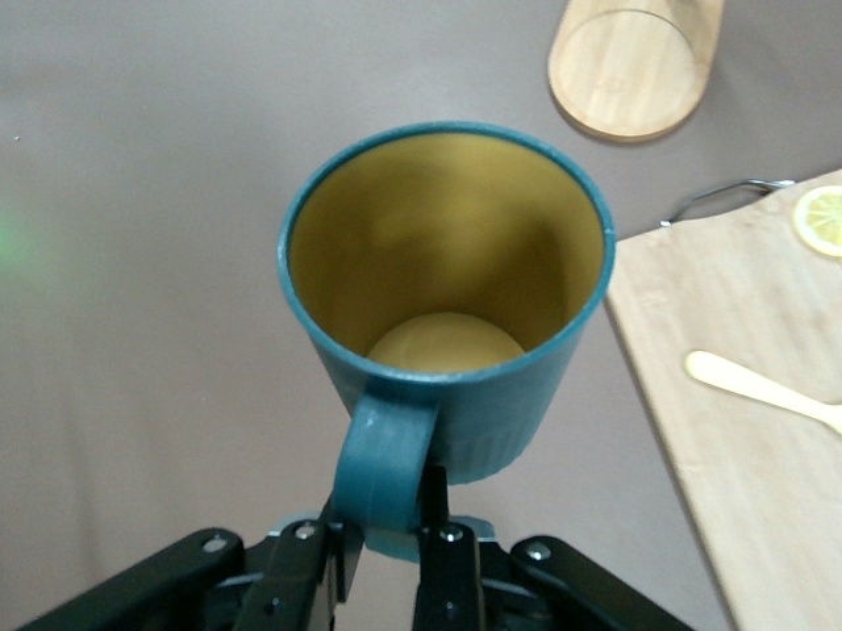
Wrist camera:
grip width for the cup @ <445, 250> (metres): 0.071
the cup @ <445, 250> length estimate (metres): 0.111
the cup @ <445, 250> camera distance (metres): 0.185
